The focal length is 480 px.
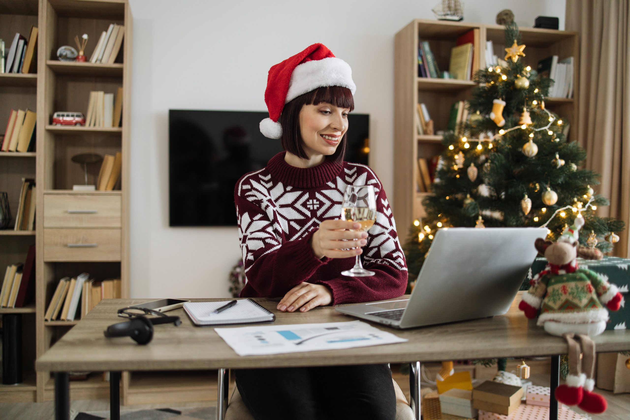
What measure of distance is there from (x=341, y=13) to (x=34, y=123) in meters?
1.94

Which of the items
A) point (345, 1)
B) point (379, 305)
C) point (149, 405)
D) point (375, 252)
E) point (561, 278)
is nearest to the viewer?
point (561, 278)

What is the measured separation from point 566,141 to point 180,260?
8.65ft

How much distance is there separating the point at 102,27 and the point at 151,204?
3.63 feet

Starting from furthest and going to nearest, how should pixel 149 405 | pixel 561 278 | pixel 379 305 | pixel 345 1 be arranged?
pixel 345 1 → pixel 149 405 → pixel 379 305 → pixel 561 278

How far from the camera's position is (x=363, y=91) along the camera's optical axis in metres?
3.14

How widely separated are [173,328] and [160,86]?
2.36 m

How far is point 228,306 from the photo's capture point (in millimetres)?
1023

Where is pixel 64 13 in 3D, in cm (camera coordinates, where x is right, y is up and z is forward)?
(-145, 114, 279)

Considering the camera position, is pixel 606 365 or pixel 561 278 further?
pixel 606 365

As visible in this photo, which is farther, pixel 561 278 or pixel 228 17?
pixel 228 17

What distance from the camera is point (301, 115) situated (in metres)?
1.43

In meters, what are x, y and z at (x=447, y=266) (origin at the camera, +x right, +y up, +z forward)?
(0.22, -0.09, 0.82)

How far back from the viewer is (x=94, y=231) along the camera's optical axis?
2625 millimetres

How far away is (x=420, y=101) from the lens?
10.6 ft

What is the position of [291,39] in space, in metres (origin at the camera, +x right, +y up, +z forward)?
(-0.15, 1.08, 3.05)

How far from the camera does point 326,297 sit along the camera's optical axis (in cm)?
109

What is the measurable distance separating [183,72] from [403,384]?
2.28 meters

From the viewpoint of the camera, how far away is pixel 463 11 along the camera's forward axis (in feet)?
10.2

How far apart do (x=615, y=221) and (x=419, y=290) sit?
1.80 metres

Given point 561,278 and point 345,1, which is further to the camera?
point 345,1

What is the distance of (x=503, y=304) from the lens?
1.00 m

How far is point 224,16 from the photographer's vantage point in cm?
299
